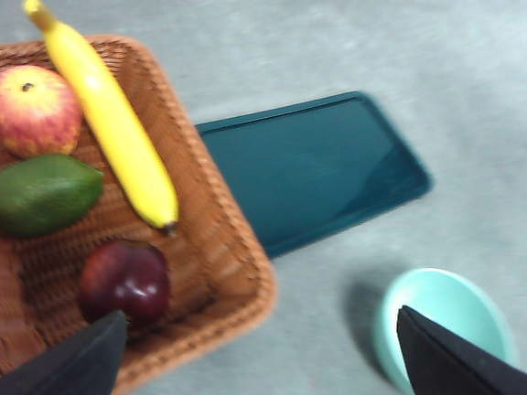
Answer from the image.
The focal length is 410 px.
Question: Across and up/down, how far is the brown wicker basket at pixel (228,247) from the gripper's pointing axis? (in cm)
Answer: Move the gripper 2.9 cm left and 6.7 cm down.

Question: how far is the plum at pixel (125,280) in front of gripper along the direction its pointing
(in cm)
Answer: The plum at pixel (125,280): 14.7 cm.

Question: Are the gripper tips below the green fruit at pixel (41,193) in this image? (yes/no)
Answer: Yes.

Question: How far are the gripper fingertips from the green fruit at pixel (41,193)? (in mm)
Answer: approx 245 mm

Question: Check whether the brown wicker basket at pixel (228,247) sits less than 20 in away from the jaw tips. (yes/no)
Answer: yes

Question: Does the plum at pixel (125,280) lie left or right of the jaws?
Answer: Left!

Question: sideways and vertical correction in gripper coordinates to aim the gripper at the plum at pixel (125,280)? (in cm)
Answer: In the gripper frame, pointing the fingers straight at the plum at pixel (125,280) calls for a shift of 9.5 cm left and 6.7 cm down.

